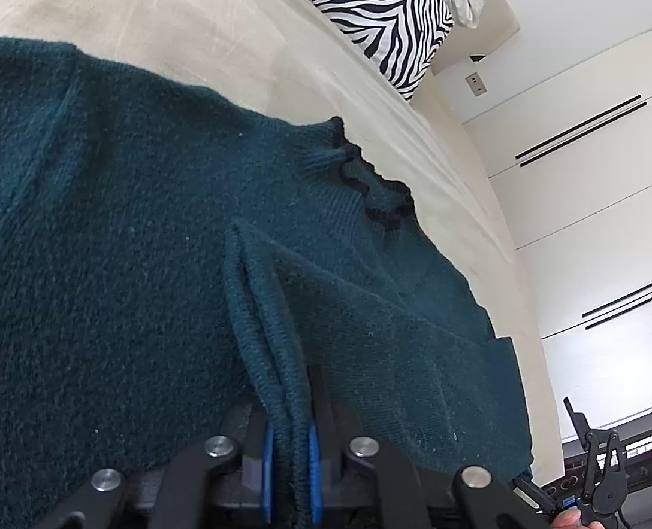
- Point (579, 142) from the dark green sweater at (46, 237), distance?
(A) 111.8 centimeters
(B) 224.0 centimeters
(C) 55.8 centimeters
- B
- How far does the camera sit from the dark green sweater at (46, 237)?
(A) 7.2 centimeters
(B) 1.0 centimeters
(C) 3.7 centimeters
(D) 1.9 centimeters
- A
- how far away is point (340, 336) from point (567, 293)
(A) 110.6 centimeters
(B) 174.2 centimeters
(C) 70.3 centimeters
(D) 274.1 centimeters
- B
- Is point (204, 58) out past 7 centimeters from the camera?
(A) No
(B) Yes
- B
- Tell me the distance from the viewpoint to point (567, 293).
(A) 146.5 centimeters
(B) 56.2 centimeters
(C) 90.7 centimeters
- A
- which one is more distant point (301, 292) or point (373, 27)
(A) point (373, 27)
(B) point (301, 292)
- A
